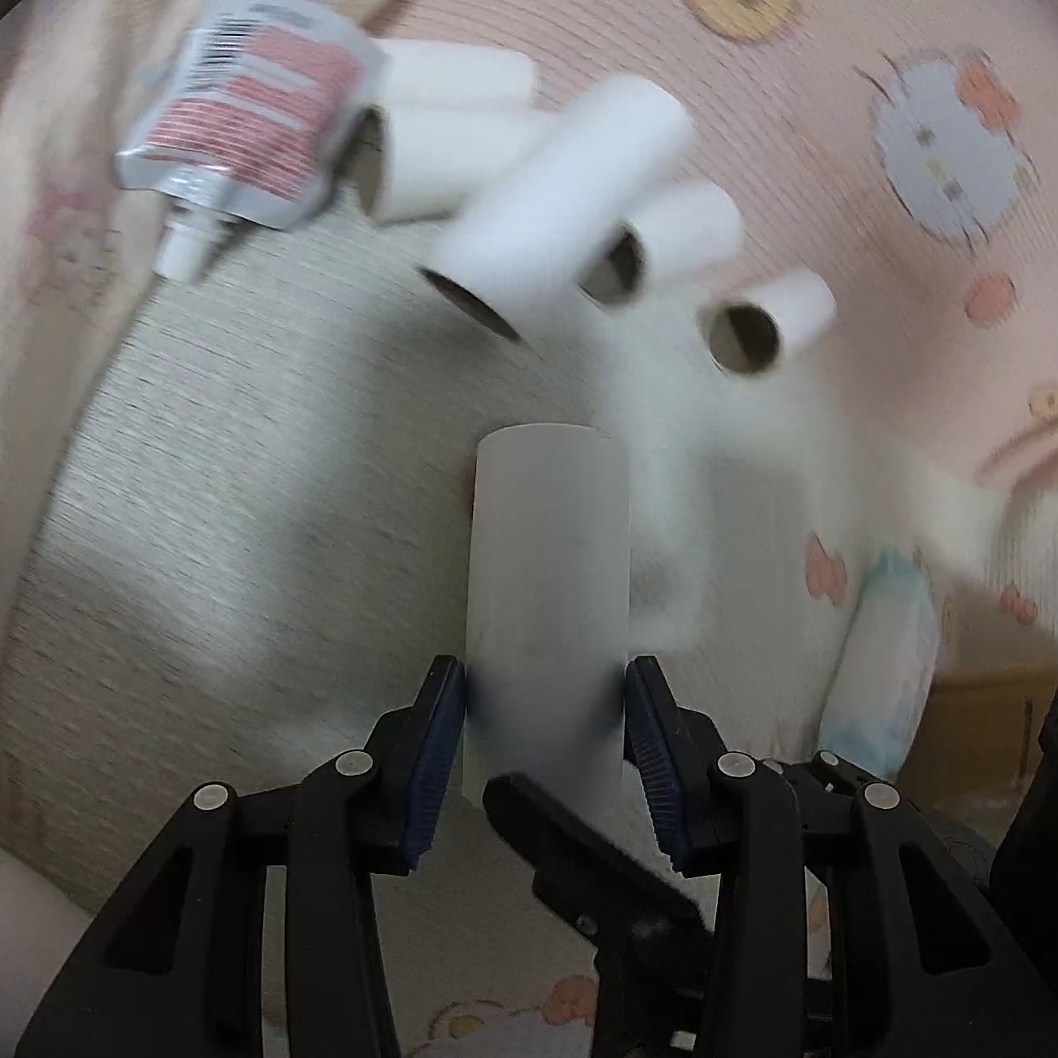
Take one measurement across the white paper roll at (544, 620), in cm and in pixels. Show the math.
Physical size: about 3.8 cm
Edges: (467, 617), (628, 624)
Apparent size = sqrt((628 - 467)^2 + (624 - 617)^2) = 161 px
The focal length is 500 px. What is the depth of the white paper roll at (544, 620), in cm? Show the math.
Depth = focal length * physical size / apparent size = 500 * 3.8 / 161 = 11.8 cm
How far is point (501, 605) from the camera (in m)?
0.11
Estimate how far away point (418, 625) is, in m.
0.14
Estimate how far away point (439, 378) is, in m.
0.15
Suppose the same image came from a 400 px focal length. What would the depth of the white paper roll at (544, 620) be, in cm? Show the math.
Depth = focal length * physical size / apparent size = 400 * 3.8 / 161 = 9.4 cm
